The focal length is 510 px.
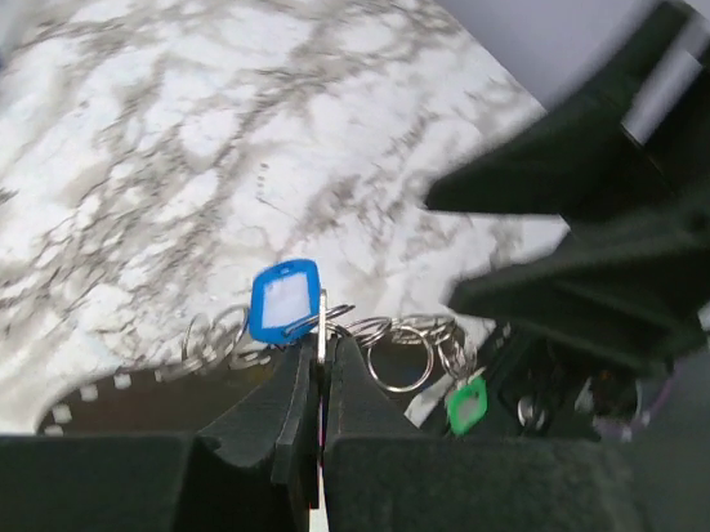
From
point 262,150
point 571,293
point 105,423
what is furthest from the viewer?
point 262,150

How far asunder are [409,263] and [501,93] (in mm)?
294

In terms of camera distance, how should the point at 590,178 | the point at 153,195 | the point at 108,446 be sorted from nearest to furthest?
the point at 108,446, the point at 590,178, the point at 153,195

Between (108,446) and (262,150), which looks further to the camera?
(262,150)

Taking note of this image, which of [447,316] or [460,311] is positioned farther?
[447,316]

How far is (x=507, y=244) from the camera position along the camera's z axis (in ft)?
1.841

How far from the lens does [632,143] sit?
8.47 inches

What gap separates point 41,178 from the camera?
1.360 ft

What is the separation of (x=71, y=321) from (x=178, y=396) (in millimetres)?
100

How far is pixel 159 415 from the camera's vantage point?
37.7 cm

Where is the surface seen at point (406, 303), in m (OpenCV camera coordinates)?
(0.050, 0.036, 0.489)

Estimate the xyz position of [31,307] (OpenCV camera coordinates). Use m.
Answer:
(-0.245, 0.031, 0.375)

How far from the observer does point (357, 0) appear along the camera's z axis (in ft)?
2.052

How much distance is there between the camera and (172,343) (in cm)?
40.1

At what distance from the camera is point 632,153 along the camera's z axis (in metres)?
0.215

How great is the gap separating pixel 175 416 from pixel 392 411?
0.340 m

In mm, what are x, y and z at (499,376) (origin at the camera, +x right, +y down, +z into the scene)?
(142, 109, 494)

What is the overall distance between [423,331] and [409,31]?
386mm

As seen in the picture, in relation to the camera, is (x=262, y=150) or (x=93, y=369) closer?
(x=93, y=369)

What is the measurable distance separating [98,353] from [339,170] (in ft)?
0.923

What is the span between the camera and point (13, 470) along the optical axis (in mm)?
32

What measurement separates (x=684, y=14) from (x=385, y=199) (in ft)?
1.153

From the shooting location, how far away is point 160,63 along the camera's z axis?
1.625ft
